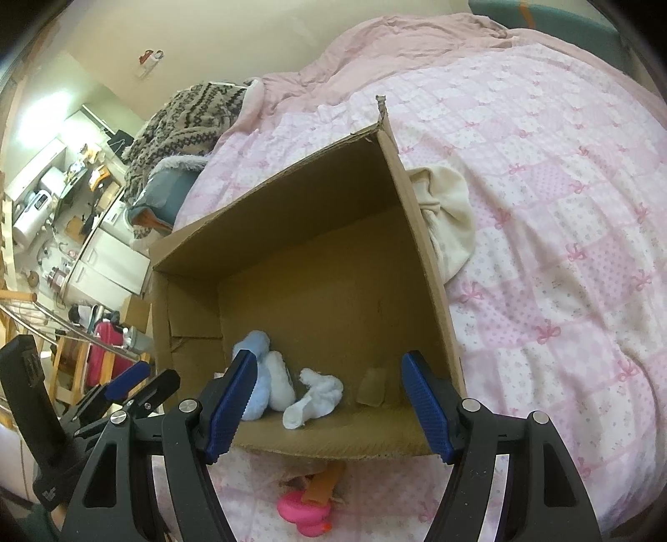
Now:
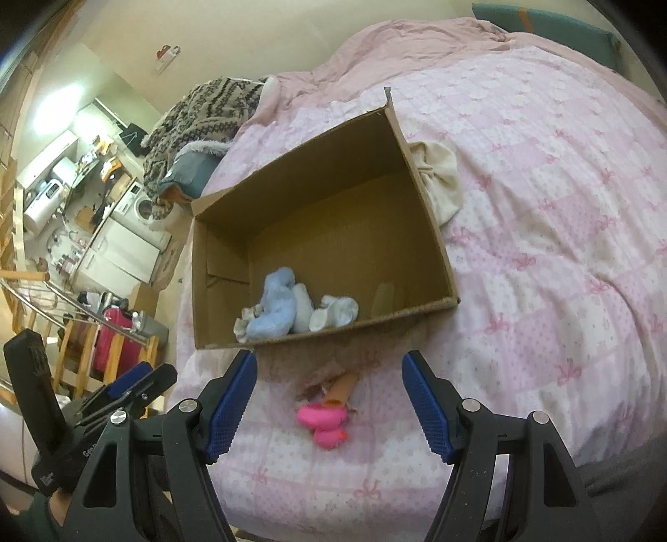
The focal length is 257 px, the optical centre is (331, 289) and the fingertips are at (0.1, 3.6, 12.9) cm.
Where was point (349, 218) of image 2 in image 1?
[333, 271]
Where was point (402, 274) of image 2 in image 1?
[397, 348]
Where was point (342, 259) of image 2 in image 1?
[324, 325]
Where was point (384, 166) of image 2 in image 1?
[379, 201]
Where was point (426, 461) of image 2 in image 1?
out of view
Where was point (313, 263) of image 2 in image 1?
[291, 326]
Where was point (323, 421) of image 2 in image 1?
[305, 519]
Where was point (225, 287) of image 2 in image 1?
[193, 347]
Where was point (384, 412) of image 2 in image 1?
[371, 506]
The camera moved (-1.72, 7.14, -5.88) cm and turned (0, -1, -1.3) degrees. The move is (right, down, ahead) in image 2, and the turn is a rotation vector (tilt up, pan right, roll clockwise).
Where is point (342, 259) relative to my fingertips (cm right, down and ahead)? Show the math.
Match in image 1: (324, 325)
Lens distortion: small
Without the rotation = (324, 325) rotated by (0, 1, 1.3) degrees = (328, 325)
Shift in y = 325 - 259 = 66 px
Pixels from centre = 325 - 289 = 36 px
Depth = (focal length * move down - pixels from centre * move ahead) / shift = (257 * 7.14 - 36 * (-5.88)) / 66 = (1834.98 - (-211.68)) / 66 = 2046.66 / 66 = 31.0 cm
Right of the camera = (x - centre x) * depth / focal length = (342 - 331) * 31.0 / 257 = 1.3 cm
Down from the camera = (y - centre y) * depth / focal length = (259 - 289) * 31.0 / 257 = -3.6 cm
Offset = (right, down, depth) - fingertips = (1.3, -3.6, 31.0) - (0.1, 3.6, 12.9) = (1.2, -7.2, 18.1) cm
Between the fingers? no
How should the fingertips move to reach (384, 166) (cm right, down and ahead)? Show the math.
Match in image 1: (379, 201)
Lens distortion: too large to triangulate
Depth by eye: about 27.9 cm
Right of the camera: about 6.4 cm
Down from the camera: about -14.7 cm
Offset = (right, down, depth) - fingertips = (6.4, -14.7, 27.9) - (0.1, 3.6, 12.9) = (6.3, -18.3, 15.0) cm
Between the fingers? no
